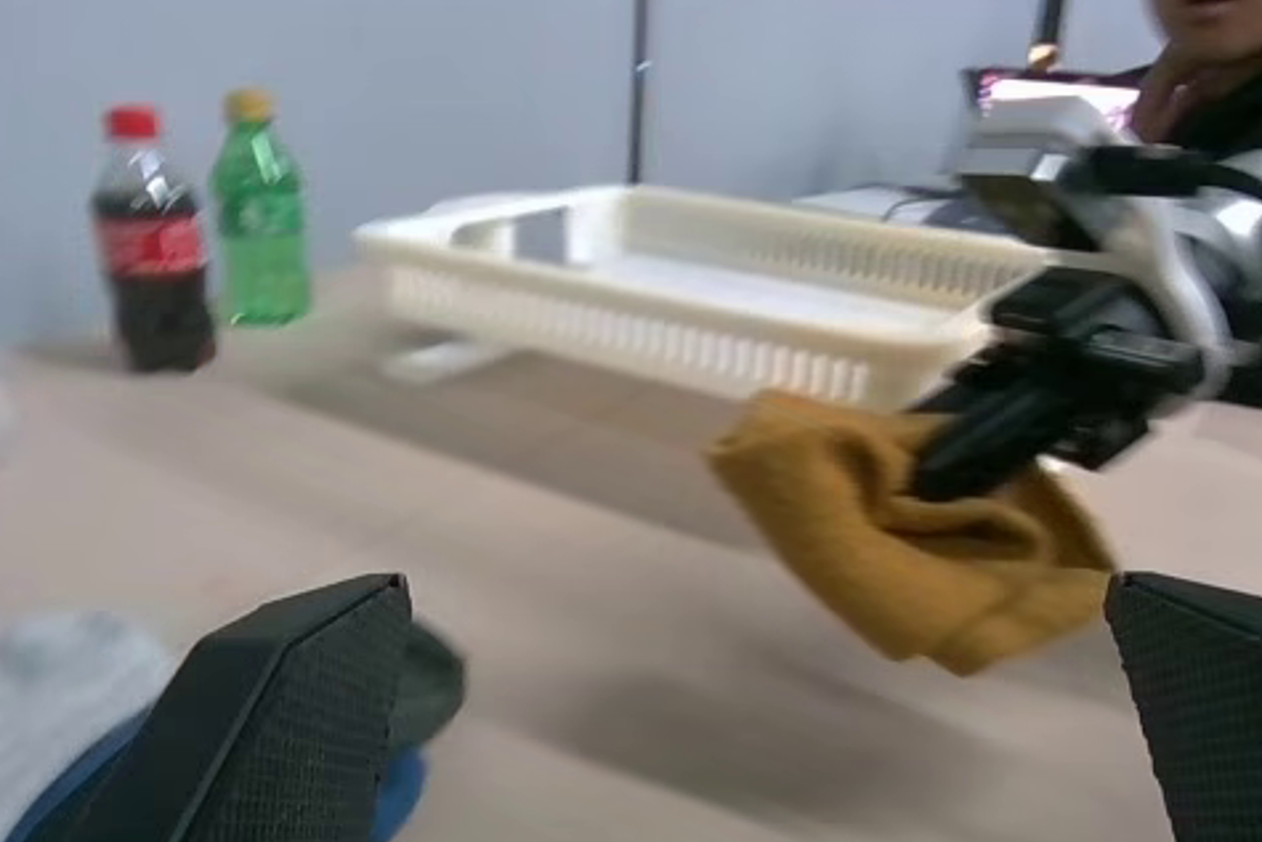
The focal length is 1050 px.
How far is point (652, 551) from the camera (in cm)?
46.4
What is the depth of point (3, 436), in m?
0.523
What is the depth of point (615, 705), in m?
0.352
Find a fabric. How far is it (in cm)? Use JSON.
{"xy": [963, 585], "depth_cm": 29.8}
